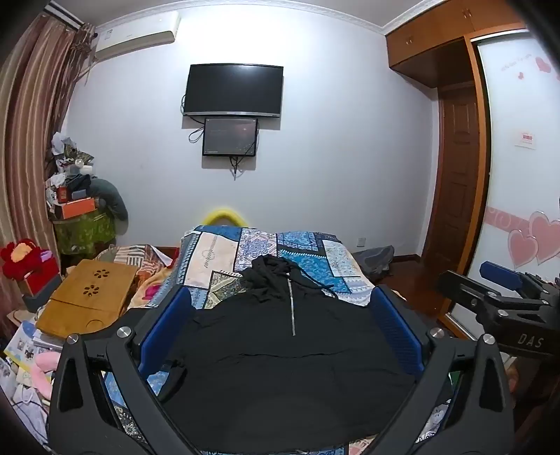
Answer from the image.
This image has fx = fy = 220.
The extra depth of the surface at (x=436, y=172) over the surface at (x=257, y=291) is 127 cm.
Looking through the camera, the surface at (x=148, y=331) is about 7 cm away.
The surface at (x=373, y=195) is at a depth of 188 cm.
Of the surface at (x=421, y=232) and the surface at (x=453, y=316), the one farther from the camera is the surface at (x=421, y=232).
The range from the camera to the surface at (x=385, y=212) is 196 cm.
